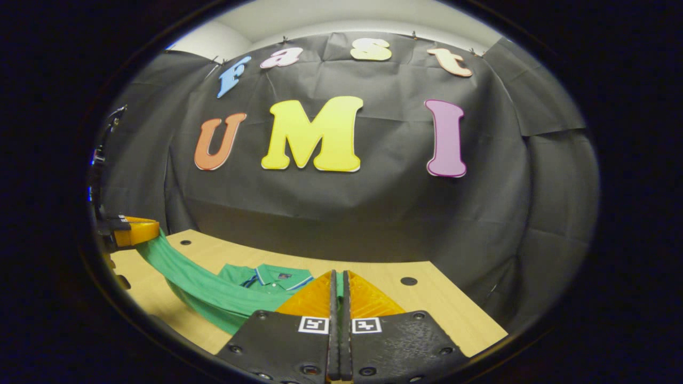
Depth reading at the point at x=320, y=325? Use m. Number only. 0.056
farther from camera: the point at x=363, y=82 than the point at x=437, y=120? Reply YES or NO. YES
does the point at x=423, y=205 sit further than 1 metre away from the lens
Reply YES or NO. NO
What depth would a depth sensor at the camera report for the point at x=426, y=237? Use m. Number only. 0.538
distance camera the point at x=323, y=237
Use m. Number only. 0.559
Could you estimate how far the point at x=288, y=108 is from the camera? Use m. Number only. 0.560
